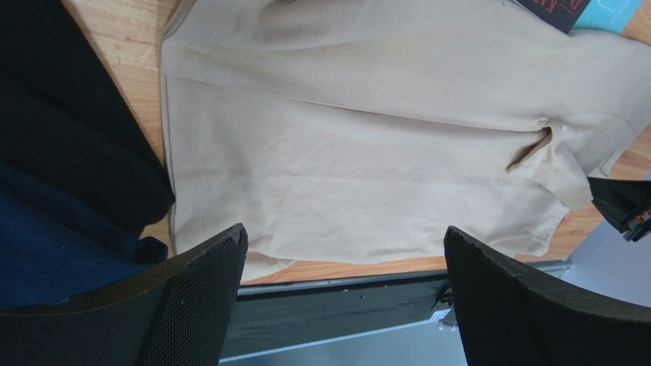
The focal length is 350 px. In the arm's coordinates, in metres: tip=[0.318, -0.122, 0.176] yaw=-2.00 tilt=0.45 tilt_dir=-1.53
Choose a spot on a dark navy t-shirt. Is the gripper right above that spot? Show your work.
Dark navy t-shirt: at (68, 151)
Spot straight below the gripper: (260, 85)
Offset right in the image ≈ -0.122 m
Offset up in the image ≈ -0.004 m
Image right, in the arm's axes = (cos(yaw), sin(yaw)) = (cos(-2.00), sin(-2.00)) = (-0.416, -0.909)
Image up, in the arm's axes = (-sin(yaw), cos(yaw)) = (0.909, -0.416)
Move = offset right × image right + offset up × image up = -0.122 × (-0.416, -0.909) + (-0.004) × (0.909, -0.416) = (0.047, 0.113) m
Goal = tip + move = (0.318, -0.122) + (0.047, 0.113) = (0.365, -0.009) m
Length of the move = √(0.047² + 0.113²) = 0.122 m
Lined up (within 0.02 m)? 0.122 ≥ 0.02, so no
